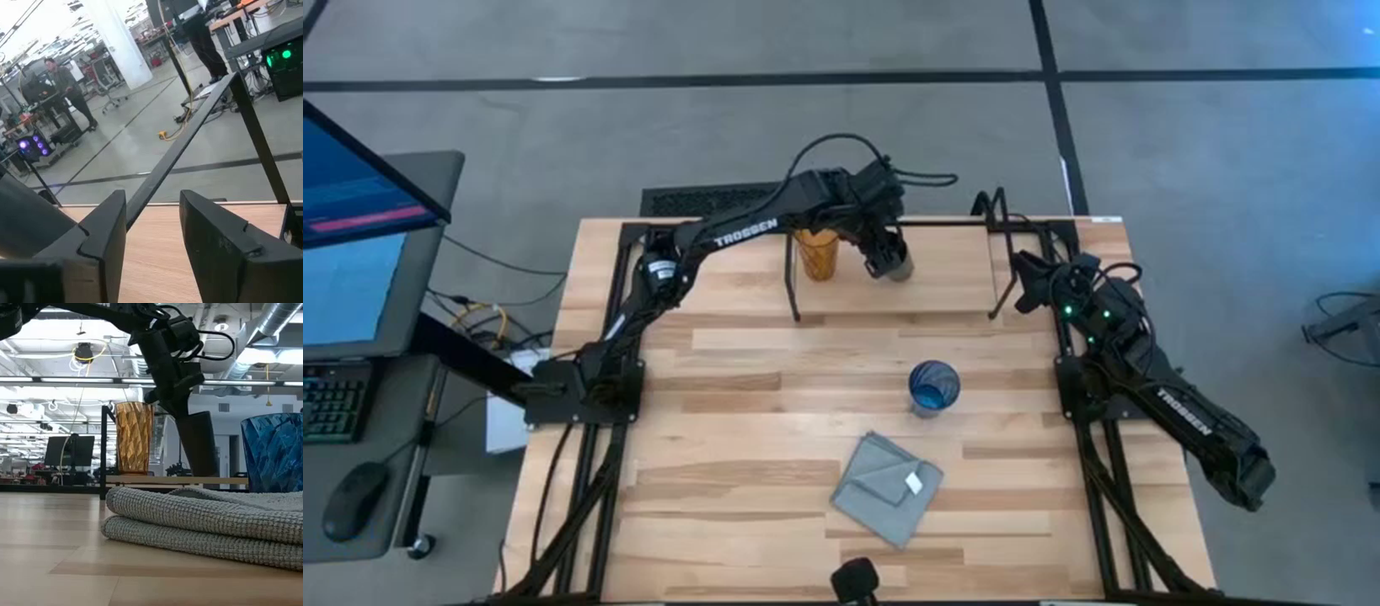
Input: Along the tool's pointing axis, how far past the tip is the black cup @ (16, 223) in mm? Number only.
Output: 152
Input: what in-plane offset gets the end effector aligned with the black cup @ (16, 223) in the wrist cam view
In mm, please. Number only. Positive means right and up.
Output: [-129, -119]
